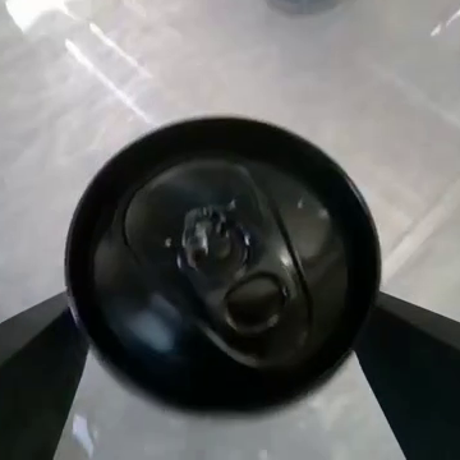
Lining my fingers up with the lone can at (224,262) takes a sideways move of 0.2 cm left.
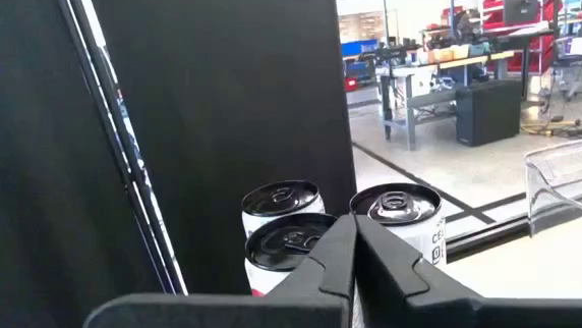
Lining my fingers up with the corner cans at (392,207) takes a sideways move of 2.8 cm right.
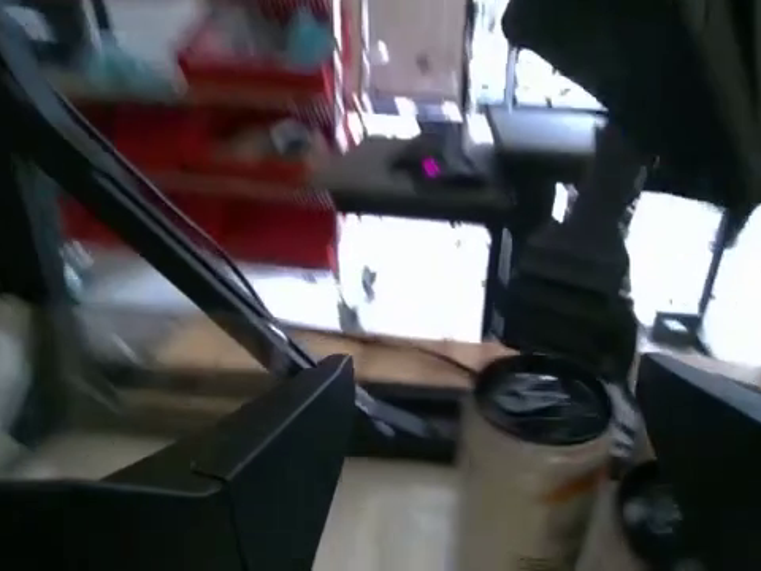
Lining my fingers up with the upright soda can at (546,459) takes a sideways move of 2.1 cm right.
